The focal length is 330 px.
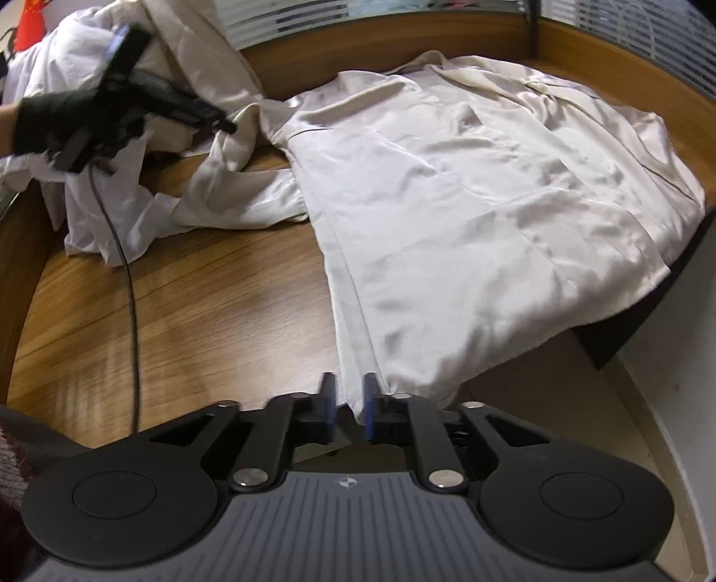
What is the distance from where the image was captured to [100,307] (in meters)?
0.33

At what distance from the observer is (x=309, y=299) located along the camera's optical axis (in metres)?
0.27

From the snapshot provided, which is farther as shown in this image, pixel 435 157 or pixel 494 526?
pixel 435 157

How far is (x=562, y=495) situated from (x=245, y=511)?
0.171 feet

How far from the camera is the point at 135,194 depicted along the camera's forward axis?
1.149 ft

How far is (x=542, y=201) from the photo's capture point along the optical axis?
0.897ft

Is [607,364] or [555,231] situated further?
[607,364]

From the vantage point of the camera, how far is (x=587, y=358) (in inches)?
31.79

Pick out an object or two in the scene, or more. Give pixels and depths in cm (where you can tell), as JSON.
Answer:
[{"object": "cream shirt", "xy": [470, 201], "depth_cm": 29.3}, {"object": "wooden table", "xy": [201, 313], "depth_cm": 28.5}, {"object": "black cable", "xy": [129, 291]}]

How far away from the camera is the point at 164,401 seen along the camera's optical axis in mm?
237

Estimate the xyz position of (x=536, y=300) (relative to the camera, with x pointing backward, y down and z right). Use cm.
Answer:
(-21.8, -0.2, 13.9)

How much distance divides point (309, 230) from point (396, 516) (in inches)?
11.66

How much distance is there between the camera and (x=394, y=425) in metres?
0.08

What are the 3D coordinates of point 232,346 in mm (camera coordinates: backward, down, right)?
(-257, 35, -93)

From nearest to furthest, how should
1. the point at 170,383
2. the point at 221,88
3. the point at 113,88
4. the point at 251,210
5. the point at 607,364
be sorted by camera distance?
1. the point at 113,88
2. the point at 170,383
3. the point at 251,210
4. the point at 221,88
5. the point at 607,364

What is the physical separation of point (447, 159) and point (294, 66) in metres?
0.37

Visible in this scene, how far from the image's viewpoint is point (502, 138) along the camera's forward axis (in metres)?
0.35

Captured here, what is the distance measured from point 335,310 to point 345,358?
0.04 m
